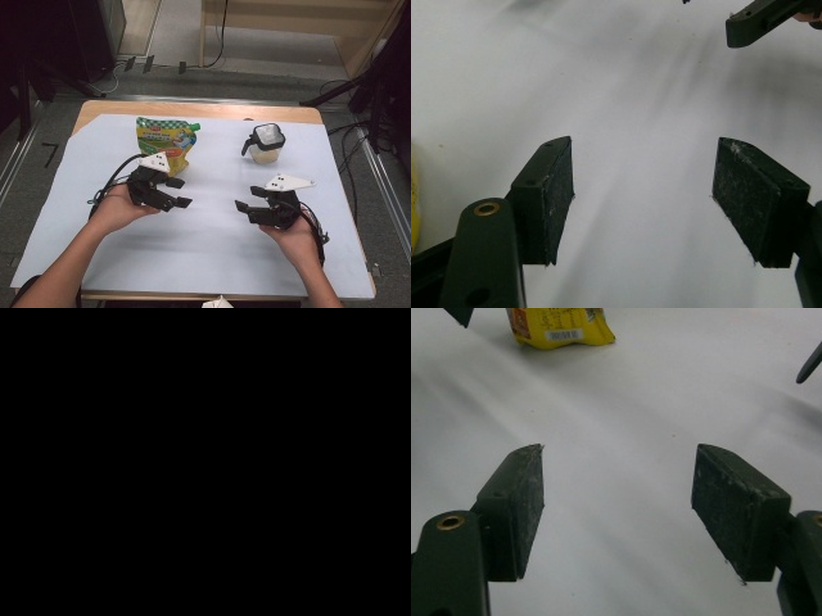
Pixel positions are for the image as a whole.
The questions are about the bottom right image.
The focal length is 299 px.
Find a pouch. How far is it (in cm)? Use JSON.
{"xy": [555, 314], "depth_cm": 24.9}
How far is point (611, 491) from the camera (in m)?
0.19
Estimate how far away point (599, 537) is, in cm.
17.3
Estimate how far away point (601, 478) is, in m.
0.20
